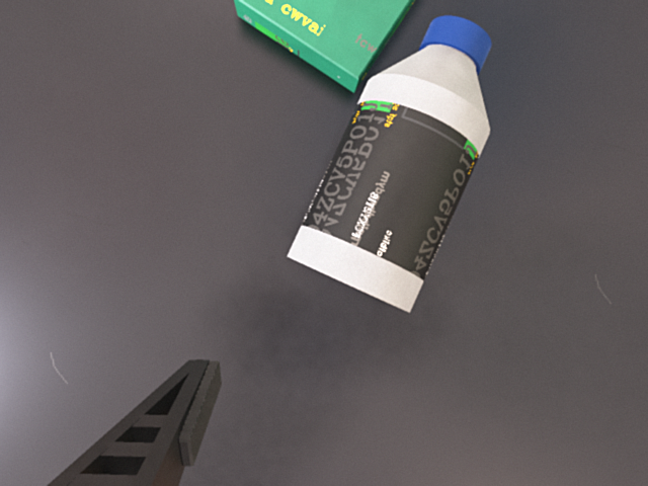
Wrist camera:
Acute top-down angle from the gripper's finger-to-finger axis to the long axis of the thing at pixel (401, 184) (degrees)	66
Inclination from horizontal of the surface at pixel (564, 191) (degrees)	0
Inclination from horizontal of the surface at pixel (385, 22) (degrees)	0
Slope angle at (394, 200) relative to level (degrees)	1
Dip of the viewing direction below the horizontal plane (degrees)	87
